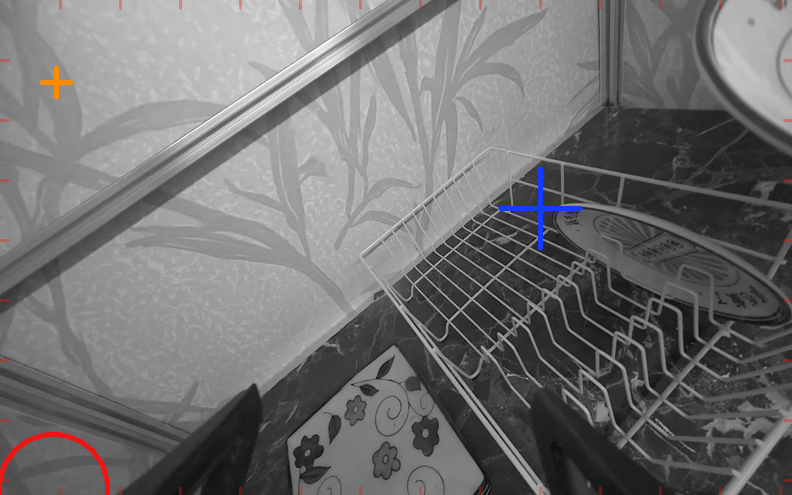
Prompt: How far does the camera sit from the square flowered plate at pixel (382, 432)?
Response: 0.363 m

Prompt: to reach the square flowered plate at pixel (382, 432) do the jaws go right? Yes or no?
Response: No

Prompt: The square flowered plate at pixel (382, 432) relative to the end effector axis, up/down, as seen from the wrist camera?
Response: 0.278 m down

